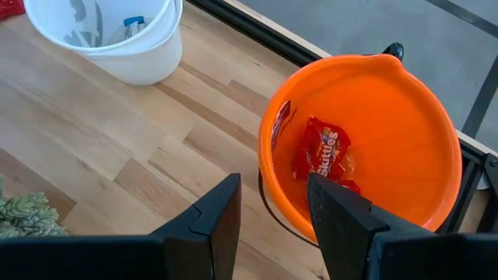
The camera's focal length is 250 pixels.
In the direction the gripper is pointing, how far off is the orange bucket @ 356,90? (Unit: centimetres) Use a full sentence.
Along where the gripper points, the separation between its tips and the orange bucket @ 356,90 is 15.8 centimetres.

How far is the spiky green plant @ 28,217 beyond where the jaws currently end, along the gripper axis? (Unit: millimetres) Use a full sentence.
Counting only the direction the gripper points, the spiky green plant @ 28,217 is ahead of the jaw tips by 97 millimetres.

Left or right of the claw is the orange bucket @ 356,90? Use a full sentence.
To reach the orange bucket @ 356,90, the hand has to go right.

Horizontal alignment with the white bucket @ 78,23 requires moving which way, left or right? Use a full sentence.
To center on the white bucket @ 78,23, the arm must translate left.

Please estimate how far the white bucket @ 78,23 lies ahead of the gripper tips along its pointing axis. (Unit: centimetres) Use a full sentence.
The approach depth from the fingertips to the white bucket @ 78,23 is about 24.6 centimetres.

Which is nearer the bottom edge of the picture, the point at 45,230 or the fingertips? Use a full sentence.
The point at 45,230 is nearer the bottom of the picture than the fingertips.

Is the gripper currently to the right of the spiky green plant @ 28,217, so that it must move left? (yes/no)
Yes

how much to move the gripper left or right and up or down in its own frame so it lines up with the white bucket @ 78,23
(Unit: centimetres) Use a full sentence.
It's 23.0 centimetres left and 8.2 centimetres up in the gripper's frame.

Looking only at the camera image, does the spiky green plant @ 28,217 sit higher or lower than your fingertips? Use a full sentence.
In the camera image, the spiky green plant @ 28,217 appears lower than the fingertips.

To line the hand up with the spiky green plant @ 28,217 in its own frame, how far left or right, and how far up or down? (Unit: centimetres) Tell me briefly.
Shift 22.3 centimetres left and 9.4 centimetres down.

